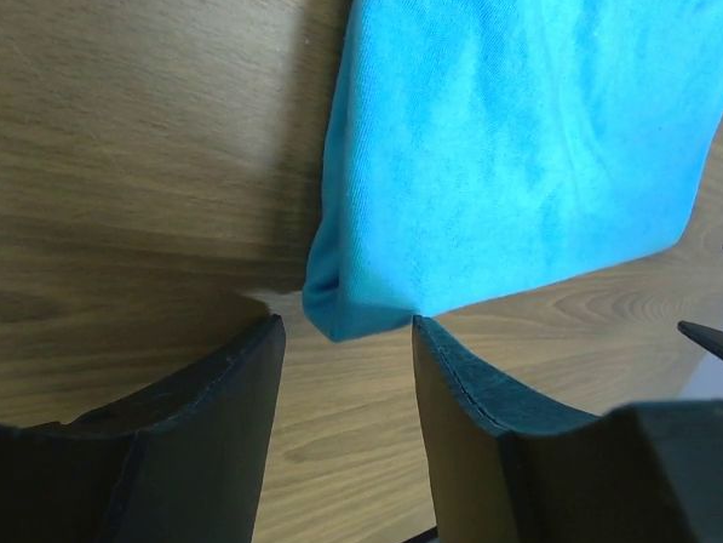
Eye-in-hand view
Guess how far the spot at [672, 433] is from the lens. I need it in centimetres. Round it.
~3 cm
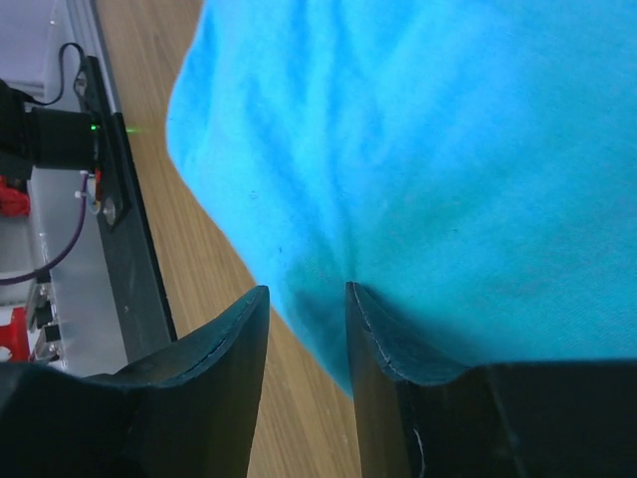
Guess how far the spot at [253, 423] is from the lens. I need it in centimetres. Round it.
~12 cm
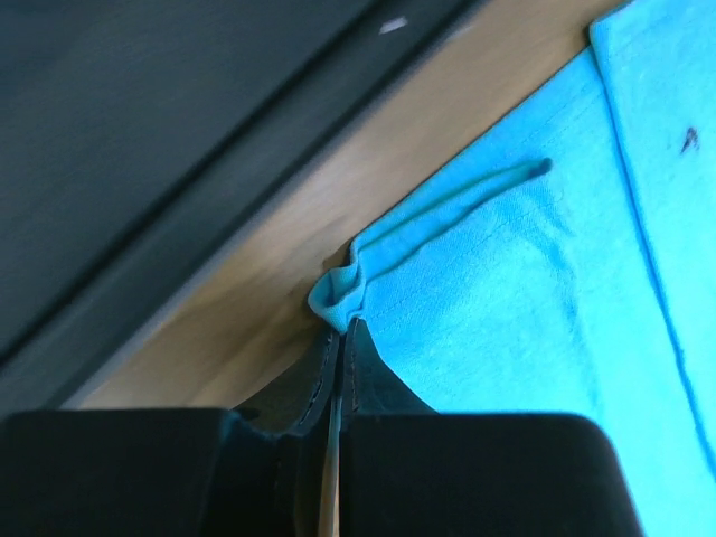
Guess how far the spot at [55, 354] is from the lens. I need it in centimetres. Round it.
~12 cm
